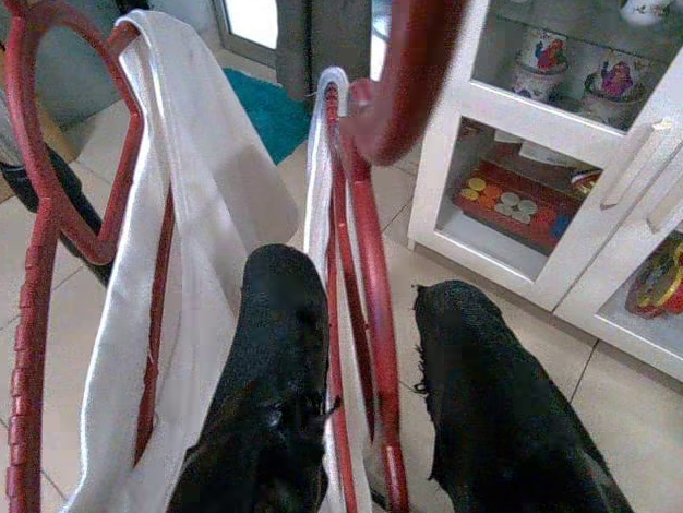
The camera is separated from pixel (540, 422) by 2.5 in.
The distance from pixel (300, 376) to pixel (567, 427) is 1.5 in.
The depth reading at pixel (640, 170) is 23.7 in.
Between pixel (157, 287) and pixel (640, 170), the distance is 25.8 in.
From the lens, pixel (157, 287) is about 7.1 in away.
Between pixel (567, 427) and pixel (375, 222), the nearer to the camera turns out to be pixel (567, 427).
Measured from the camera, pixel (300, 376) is 2.6 in away.
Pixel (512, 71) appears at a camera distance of 30.0 in.
